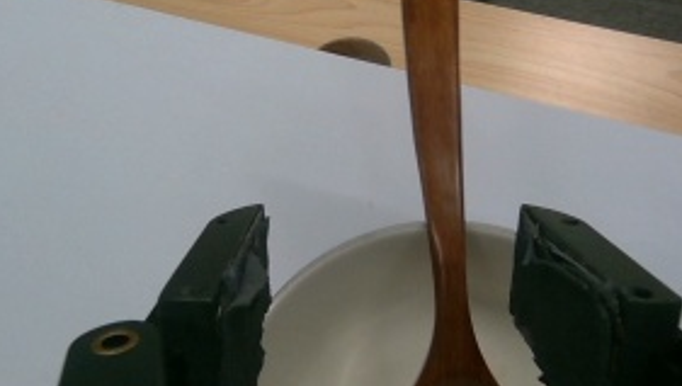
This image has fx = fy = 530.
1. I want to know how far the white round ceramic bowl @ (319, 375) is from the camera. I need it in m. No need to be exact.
That's 0.16 m.
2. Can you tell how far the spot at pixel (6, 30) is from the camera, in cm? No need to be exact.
Roughly 33 cm from the viewpoint.
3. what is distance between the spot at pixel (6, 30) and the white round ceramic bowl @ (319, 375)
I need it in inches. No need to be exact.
Roughly 12 in in a straight line.
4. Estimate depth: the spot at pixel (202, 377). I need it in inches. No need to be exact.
Roughly 3 in from the viewpoint.
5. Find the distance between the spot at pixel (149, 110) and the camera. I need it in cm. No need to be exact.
Approximately 29 cm.
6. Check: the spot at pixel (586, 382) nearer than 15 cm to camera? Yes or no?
Yes
